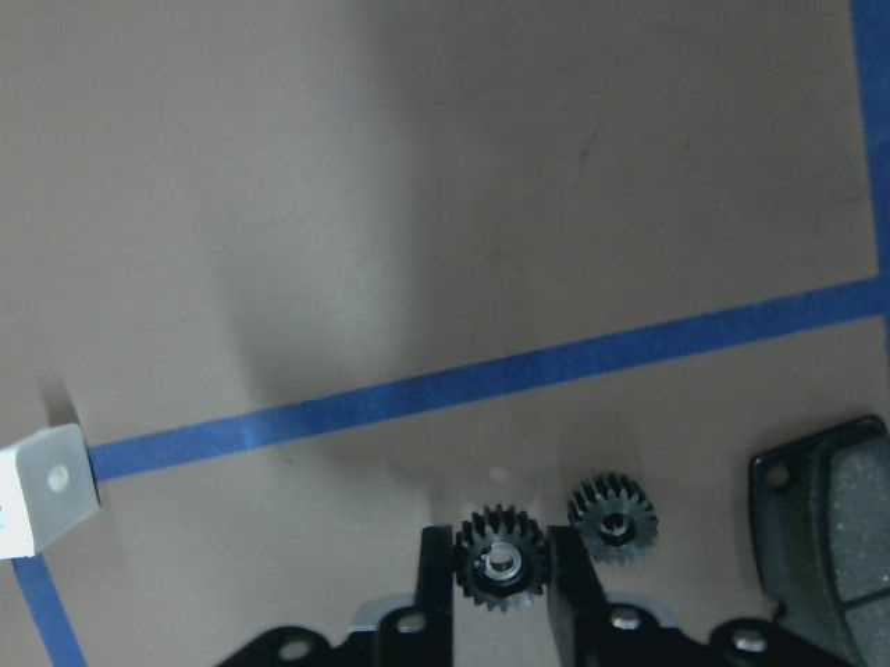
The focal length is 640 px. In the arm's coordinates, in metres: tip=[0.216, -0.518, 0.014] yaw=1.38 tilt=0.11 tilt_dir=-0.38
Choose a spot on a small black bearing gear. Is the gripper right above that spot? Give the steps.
Small black bearing gear: pixel (501, 573)
Where the gripper would land: (498, 566)
Error right in the picture ~ 0.000 m
Error up in the picture ~ 0.006 m
Picture right, in the arm's axes = (cos(yaw), sin(yaw)) = (cos(1.38), sin(1.38)) = (0.190, 0.982)
Picture up, in the arm's axes = (-sin(yaw), cos(yaw)) = (-0.982, 0.190)
Move = error right * picture right + error up * picture up = 0.000 * (0.190, 0.982) + 0.006 * (-0.982, 0.190) = (-0.006, 0.001) m
Goal = tip + move = (0.216, -0.518) + (-0.006, 0.001) = (0.210, -0.517) m
Distance to move = sqrt((-0.006)**2 + 0.001**2) = 0.006 m
Lined up (within 0.02 m)? 0.006 < 0.02, so yes
